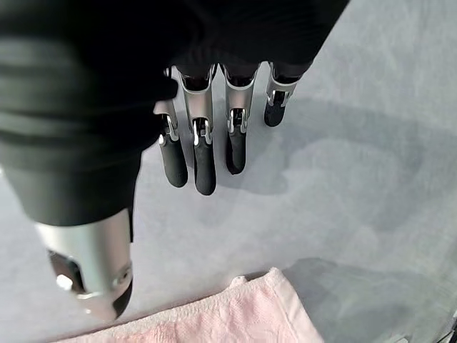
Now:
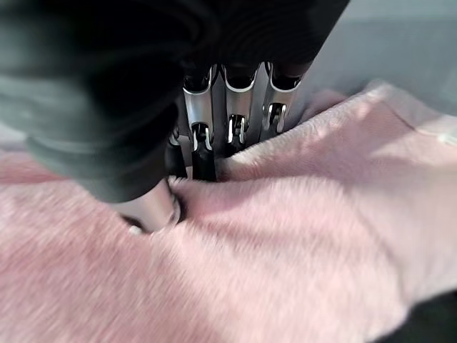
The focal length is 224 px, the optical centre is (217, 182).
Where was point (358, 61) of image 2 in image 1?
[254, 262]
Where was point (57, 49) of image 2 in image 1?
on the gripper
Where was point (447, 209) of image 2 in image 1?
out of view
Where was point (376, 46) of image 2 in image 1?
[266, 252]
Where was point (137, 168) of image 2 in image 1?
on the gripper
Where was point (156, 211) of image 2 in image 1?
moved
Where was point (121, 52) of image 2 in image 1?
on the gripper
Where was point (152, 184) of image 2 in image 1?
on the gripper
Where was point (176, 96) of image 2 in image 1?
on the gripper
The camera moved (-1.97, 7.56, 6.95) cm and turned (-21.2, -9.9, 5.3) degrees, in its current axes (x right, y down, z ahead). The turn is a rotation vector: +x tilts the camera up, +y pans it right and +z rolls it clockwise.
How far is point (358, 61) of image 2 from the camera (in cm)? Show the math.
In image 1: (254, 262)
Lens distortion: small
Corrected for the turn = (254, 262) rotated by (21.2, 9.9, -5.3) degrees = (296, 172)
Disparity in y = 172 - 61 = 111 px
Pixels from centre = 172 - 182 = -10 px
Depth = (focal length * move down - pixels from centre * move ahead) / disparity = (224 * 7.56 - (-10) * 6.95) / 111 = (1693.44 - (-69.5)) / 111 = 1762.94 / 111 = 15.9 cm
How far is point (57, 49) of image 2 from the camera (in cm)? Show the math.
In image 1: it moves with the camera, so can't triangulate
Estimated depth ≈ 3.6 cm
